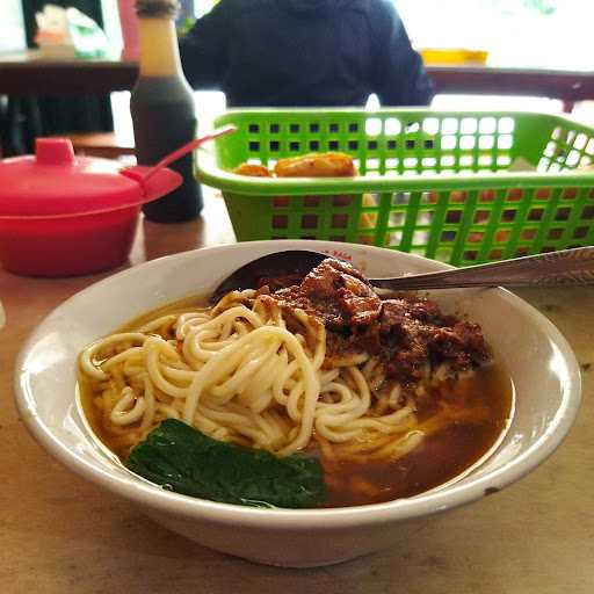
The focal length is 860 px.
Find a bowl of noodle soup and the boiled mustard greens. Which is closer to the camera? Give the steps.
Bowl of noodle soup: at (284, 398), depth ≈ 31.1 cm
Boiled mustard greens: at (225, 470), depth ≈ 27.1 cm
Compare the depths: 27.1 < 31.1
Closer: boiled mustard greens
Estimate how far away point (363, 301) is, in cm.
32.8
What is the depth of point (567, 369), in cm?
27.2
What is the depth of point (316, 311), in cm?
33.3
